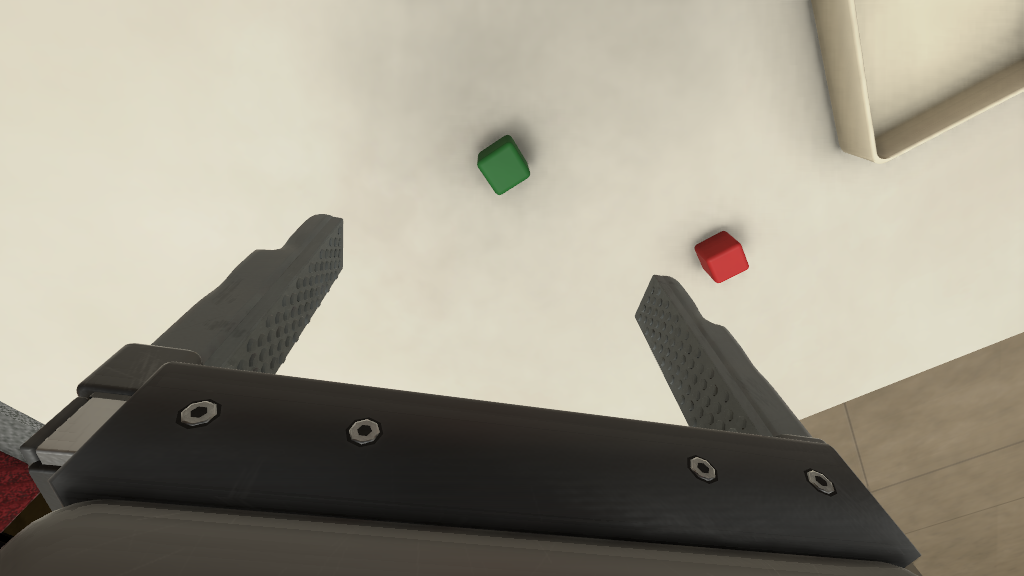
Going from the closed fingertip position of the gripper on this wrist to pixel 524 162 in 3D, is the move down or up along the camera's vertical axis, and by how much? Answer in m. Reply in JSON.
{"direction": "up", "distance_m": 0.066}

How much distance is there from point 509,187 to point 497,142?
2.8cm

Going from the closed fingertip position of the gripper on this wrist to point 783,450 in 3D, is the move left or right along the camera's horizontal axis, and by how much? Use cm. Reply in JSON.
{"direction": "right", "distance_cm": 5.0}

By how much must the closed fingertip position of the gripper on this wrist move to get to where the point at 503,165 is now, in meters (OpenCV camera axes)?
(-0.001, -0.063, 0.085)

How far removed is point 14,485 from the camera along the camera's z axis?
736mm

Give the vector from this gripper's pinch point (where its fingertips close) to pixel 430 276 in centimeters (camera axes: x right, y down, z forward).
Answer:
(-5.5, -0.2, 14.8)

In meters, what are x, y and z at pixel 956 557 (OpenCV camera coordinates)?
(2.333, 1.415, 2.190)

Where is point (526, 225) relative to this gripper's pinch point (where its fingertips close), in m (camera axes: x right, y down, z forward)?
(0.014, -0.036, 0.131)

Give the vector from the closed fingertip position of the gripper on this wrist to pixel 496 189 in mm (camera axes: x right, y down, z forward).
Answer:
(-5, -52, 92)

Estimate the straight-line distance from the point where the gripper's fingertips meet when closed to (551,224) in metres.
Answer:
0.140

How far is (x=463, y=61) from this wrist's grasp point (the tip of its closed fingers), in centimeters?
14.4

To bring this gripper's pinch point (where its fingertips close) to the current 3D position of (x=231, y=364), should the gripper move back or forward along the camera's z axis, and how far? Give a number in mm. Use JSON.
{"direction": "back", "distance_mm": 72}

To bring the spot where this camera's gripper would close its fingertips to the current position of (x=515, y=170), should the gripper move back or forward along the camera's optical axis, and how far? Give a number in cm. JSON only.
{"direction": "forward", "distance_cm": 8.7}

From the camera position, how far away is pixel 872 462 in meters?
1.707

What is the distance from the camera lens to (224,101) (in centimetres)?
23.5

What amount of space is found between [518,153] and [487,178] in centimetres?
2.3

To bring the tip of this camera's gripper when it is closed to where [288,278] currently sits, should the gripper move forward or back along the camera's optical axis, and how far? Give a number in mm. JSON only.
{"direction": "back", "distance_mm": 48}

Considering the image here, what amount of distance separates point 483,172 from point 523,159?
0.025m

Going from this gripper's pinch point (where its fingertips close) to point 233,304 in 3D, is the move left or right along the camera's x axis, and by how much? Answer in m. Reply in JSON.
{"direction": "left", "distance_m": 0.056}

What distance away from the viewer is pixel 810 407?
0.396 meters
